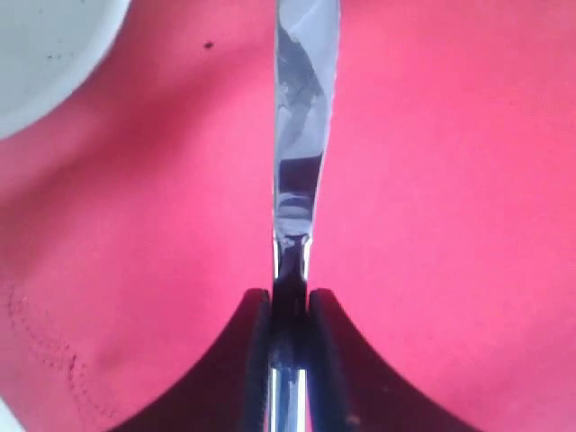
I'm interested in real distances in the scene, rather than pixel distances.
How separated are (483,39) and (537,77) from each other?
2.6cm

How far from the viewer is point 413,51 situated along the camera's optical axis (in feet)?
0.560

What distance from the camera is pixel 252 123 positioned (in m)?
0.170

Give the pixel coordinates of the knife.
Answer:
[305,118]

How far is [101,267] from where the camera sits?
0.566ft

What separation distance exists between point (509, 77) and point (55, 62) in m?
0.169

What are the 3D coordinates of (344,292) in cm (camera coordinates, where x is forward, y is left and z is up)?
(17.7, -2.3, -3.8)

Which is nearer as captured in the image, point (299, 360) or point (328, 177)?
point (299, 360)

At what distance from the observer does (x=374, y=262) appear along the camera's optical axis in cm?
17.6

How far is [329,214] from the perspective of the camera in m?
0.174

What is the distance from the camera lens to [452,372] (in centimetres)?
18.1

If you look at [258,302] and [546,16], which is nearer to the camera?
[258,302]

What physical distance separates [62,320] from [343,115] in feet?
0.441

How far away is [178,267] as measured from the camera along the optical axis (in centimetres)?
17.4

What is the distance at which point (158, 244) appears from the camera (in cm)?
17.3

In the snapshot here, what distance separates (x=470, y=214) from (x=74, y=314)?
0.159 m

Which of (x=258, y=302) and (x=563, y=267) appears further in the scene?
(x=563, y=267)

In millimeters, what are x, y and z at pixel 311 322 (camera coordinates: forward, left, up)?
(101, -6, -28)
